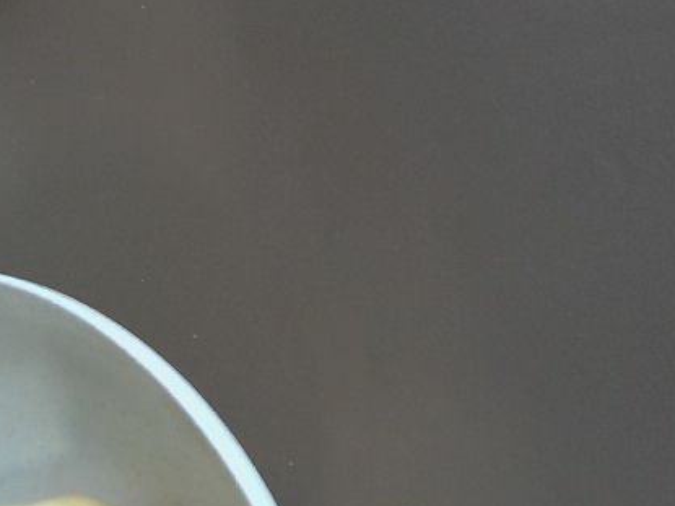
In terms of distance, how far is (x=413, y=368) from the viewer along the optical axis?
272mm

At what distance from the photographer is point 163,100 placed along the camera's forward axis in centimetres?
30.8

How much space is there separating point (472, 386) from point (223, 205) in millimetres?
117

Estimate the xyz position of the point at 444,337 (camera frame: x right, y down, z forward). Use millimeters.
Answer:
(37, 29, 268)

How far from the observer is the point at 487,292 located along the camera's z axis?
0.862 ft

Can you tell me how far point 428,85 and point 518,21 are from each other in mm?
36

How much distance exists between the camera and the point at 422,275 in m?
0.271

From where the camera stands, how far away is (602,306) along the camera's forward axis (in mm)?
250

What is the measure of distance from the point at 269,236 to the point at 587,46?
131mm

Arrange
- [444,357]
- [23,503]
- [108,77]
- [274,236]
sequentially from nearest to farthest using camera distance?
1. [23,503]
2. [444,357]
3. [274,236]
4. [108,77]

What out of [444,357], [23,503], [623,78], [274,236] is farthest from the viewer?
[274,236]

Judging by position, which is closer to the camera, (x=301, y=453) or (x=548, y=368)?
(x=548, y=368)

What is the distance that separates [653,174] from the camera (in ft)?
0.800

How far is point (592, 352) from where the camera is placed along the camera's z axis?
0.825 ft

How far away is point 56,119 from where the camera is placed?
328 mm

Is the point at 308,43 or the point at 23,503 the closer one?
the point at 23,503

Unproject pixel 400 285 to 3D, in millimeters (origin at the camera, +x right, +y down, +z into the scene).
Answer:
(23, 12, 273)

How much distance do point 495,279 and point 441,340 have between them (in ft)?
0.094

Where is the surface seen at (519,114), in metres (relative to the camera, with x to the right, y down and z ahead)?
(0.061, -0.047, 0.258)

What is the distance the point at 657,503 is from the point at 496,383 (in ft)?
0.193

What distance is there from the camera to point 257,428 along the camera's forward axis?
0.295 m

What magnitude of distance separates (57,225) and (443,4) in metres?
0.190

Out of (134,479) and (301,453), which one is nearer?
(134,479)
